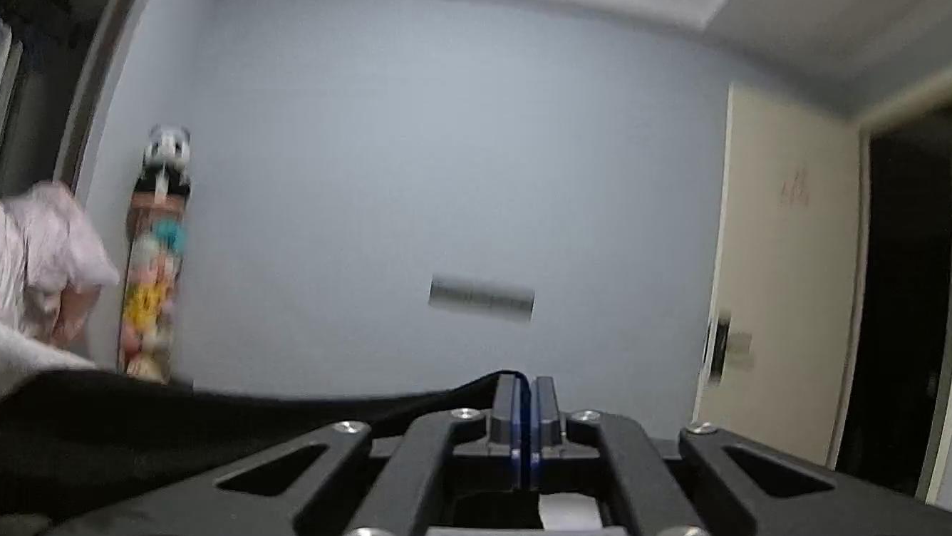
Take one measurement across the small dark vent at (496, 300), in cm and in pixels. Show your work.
Actual span: about 46.2 cm
Edge pixels: (428, 290), (534, 306)
Apparent span = sqrt((534 - 428)^2 + (306 - 290)^2) = 107 px
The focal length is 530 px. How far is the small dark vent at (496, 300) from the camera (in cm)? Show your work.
Depth = focal length * actual span / apparent span = 530 * 46.2 / 107 = 228.8 cm
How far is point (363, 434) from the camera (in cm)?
8.3
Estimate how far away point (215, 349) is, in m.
2.095
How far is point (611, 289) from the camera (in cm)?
234.0
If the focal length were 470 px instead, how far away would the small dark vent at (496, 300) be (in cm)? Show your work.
Depth = focal length * actual span / apparent span = 470 * 46.2 / 107 = 202.9 cm
